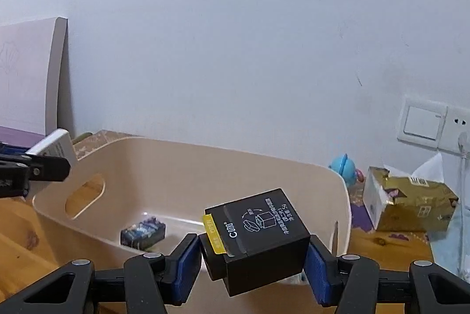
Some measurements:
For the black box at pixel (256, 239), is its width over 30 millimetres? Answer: Yes.
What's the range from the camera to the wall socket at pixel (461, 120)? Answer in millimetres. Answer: Roughly 535 millimetres.
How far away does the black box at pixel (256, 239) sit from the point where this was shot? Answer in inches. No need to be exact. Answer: Roughly 5 inches.
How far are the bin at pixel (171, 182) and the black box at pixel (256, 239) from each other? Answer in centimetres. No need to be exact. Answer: Roughly 33 centimetres.
